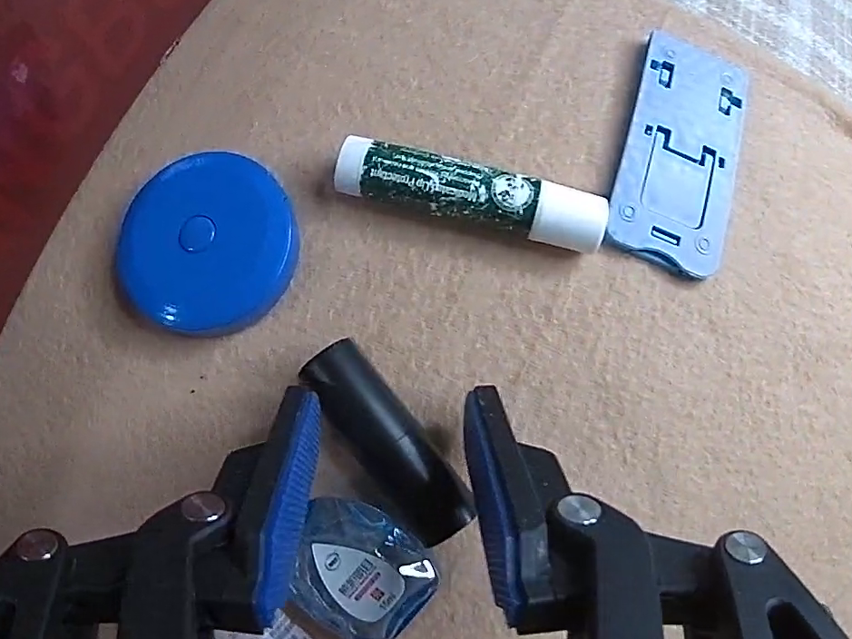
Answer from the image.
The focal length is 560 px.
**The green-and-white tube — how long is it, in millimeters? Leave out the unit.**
70

